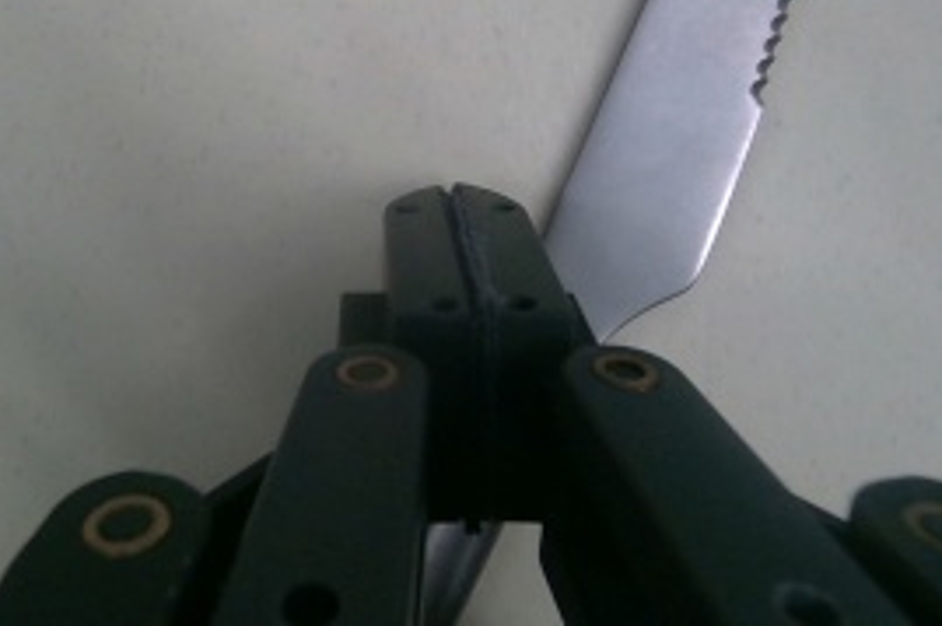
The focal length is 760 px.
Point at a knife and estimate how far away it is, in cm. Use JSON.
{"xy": [649, 187], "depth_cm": 11.0}
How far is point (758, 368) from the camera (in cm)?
11.0
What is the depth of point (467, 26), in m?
0.112
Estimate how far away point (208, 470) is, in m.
0.116
